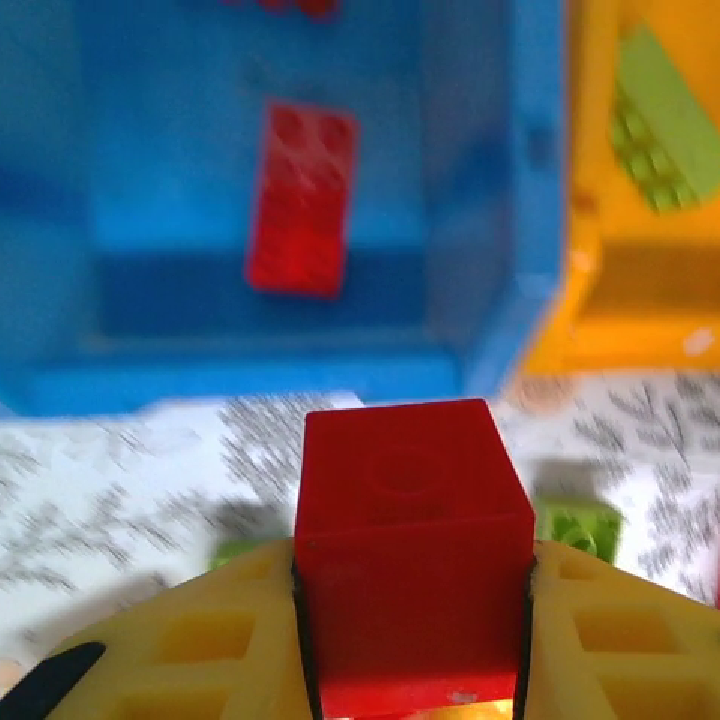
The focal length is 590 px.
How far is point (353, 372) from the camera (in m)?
0.180
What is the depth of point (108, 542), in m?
0.234
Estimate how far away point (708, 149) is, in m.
0.208
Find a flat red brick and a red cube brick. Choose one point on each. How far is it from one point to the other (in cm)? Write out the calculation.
Flat red brick: pixel (303, 195), depth ≈ 20.2 cm
Red cube brick: pixel (413, 510), depth ≈ 7.8 cm
Difference in the image plane ≈ 8.5 cm
Depth difference = 20.2 - 7.8 = 12.4 cm
Total distance = sqrt(difference in the image plane^2 + depth difference^2) = sqrt(8.5^2 + 12.4^2) = 15.0 cm
